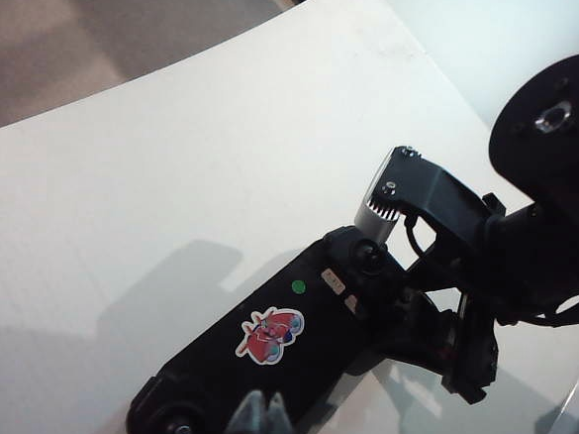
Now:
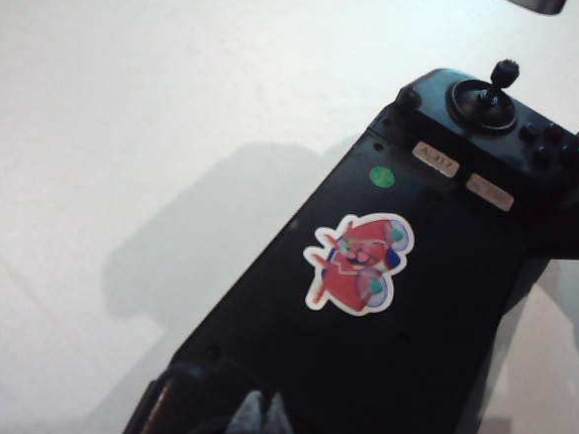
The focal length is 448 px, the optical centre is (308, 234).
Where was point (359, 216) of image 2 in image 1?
[278, 308]
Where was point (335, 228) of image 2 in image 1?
[262, 313]
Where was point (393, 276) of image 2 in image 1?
[285, 347]
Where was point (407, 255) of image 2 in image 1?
[297, 336]
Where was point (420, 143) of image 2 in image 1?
[327, 269]
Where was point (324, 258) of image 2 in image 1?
[251, 329]
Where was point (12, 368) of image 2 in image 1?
[81, 351]
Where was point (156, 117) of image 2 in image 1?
[182, 220]
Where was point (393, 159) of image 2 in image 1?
[308, 276]
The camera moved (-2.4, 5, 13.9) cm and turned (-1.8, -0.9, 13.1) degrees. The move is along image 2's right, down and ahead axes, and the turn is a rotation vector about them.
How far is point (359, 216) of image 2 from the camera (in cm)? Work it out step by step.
Same point in image 1: (278, 308)
Lens distortion: small
With the camera's turn undone = (278, 308) rotated by (1.8, 0.9, -13.1) degrees = (301, 298)
Parallax in y = 298 - 216 = 82 px
Pixels from centre = 298 - 234 = 64 px
Depth = (focal length · move down - pixels from centre · move ahead) / parallax = (448 · 5 - 64 · 13.9) / 82 = (2240 - 889.6) / 82 = 1350.4 / 82 = 16.5 cm
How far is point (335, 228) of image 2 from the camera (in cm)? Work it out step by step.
Same point in image 1: (262, 313)
Lens distortion: small
With the camera's turn undone = (262, 313) rotated by (1.8, 0.9, -13.1) degrees = (287, 306)
Parallax in y = 306 - 228 = 78 px
Pixels from centre = 306 - 234 = 72 px
Depth = (focal length · move down - pixels from centre · move ahead) / parallax = (448 · 5 - 72 · 13.9) / 78 = (2240 - 1000.8) / 78 = 1239.2 / 78 = 15.9 cm
